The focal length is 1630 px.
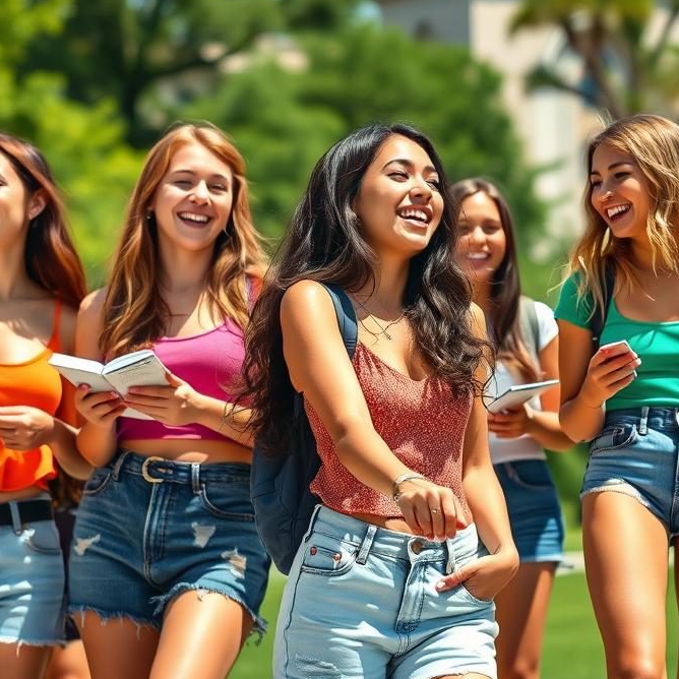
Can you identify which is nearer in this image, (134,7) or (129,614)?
(129,614)

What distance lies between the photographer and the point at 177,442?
4.68 m

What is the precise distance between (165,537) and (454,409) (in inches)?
38.7

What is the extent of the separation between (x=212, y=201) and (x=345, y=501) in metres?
1.36

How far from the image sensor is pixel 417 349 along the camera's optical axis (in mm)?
4106

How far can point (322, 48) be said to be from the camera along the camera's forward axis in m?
51.0

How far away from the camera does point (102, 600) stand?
15.2ft

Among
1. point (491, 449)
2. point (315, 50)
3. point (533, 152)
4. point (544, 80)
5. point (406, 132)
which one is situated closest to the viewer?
point (406, 132)

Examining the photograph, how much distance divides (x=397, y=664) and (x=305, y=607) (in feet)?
0.85

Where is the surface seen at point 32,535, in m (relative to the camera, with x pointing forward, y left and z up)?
(4.89, 0.92, -0.58)

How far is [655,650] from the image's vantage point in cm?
440

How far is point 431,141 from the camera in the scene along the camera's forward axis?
4.23m

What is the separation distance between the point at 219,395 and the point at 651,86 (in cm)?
3768

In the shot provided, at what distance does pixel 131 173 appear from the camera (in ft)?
106

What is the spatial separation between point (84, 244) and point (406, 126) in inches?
940

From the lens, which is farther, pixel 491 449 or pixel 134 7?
pixel 134 7

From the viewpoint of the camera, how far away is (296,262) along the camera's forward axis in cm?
417

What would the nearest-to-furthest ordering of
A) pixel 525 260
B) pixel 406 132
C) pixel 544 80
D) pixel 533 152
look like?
pixel 406 132 < pixel 525 260 < pixel 544 80 < pixel 533 152

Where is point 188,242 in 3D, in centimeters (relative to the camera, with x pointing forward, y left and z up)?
(490, 45, 29)

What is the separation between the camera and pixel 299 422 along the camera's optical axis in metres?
4.19

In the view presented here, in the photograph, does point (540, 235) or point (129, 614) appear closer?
point (129, 614)

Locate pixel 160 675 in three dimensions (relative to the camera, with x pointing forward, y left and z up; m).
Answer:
(4.30, 0.47, -0.88)

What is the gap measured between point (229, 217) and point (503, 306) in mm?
1514
